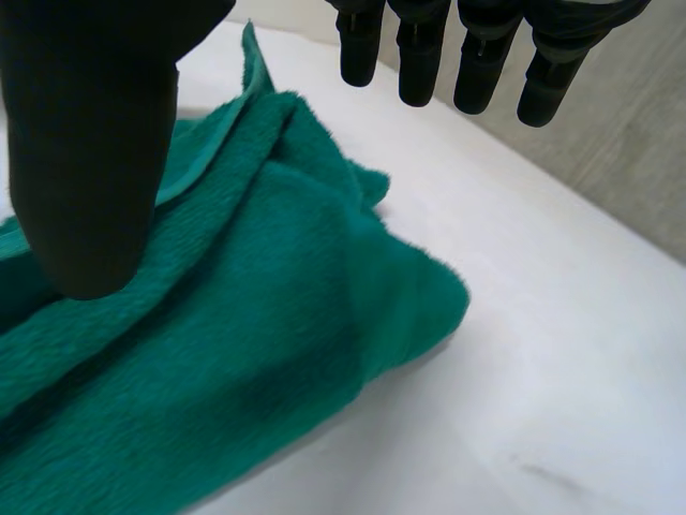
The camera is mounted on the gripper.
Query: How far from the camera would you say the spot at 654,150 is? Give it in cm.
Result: Maybe 58.7 cm.
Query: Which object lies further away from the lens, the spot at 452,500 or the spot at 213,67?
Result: The spot at 213,67 is farther.
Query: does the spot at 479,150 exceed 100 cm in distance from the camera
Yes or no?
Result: No
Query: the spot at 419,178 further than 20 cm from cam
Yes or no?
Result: Yes
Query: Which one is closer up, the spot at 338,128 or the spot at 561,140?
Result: I'd say the spot at 338,128.
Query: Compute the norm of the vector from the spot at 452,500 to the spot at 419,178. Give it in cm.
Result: Roughly 36.9 cm.
